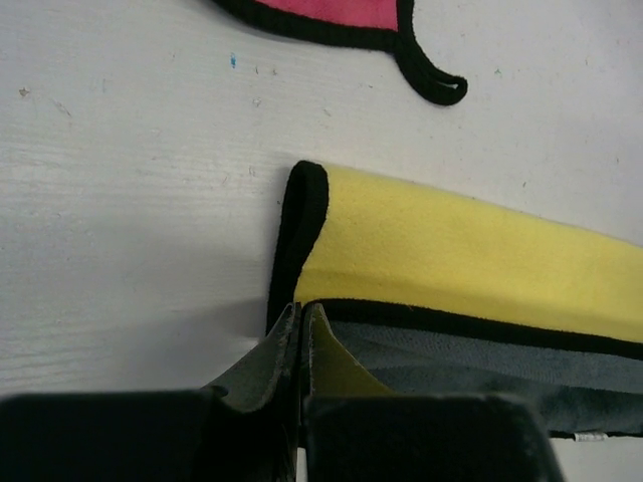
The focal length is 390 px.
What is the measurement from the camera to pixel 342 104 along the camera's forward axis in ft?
0.625

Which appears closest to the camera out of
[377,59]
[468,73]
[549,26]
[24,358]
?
[24,358]

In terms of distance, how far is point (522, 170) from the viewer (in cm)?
24.5

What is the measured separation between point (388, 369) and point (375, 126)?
0.123 metres

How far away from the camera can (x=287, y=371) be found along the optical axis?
84mm

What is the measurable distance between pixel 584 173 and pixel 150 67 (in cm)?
27.6

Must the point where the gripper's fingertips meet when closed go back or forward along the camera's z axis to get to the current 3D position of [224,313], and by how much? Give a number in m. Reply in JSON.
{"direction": "forward", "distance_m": 0.024}

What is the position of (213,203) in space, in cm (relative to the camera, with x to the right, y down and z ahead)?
(-4.9, -1.8, 16.8)

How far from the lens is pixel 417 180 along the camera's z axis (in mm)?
211

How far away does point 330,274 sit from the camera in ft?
0.603

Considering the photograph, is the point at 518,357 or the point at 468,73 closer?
the point at 518,357

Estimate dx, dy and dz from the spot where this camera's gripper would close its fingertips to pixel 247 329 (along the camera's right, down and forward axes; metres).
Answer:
(-0.028, 0.014, 0.029)

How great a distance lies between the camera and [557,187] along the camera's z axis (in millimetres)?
259

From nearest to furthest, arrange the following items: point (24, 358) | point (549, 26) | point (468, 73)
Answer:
1. point (24, 358)
2. point (468, 73)
3. point (549, 26)

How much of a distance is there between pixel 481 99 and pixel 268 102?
0.130m

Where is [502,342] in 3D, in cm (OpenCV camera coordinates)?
(8.7, 4.9, 19.3)

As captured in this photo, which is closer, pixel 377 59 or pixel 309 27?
pixel 309 27

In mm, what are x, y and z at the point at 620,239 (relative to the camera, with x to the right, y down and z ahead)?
(221, -4, 292)

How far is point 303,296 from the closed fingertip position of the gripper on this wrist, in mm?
32

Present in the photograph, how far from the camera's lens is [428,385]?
0.206m

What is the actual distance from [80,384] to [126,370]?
0.016m

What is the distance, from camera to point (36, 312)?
143 millimetres

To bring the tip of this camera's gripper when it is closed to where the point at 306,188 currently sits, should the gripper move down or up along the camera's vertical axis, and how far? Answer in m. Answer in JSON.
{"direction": "up", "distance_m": 0.049}

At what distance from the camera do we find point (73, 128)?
0.145 metres

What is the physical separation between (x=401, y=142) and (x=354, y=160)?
0.030 metres

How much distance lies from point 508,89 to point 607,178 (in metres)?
0.113
